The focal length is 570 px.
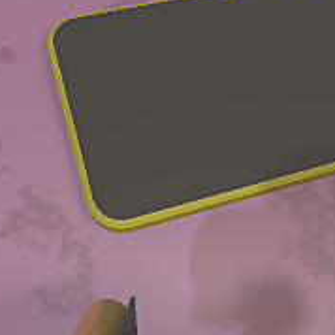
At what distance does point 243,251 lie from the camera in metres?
0.172

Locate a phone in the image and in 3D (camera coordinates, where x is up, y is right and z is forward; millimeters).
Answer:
(273, 85), at (27, 35, 183)

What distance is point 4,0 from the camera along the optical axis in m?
0.202

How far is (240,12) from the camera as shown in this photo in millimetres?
193

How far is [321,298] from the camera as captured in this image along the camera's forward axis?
167mm

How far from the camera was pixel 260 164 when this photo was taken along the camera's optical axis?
173mm
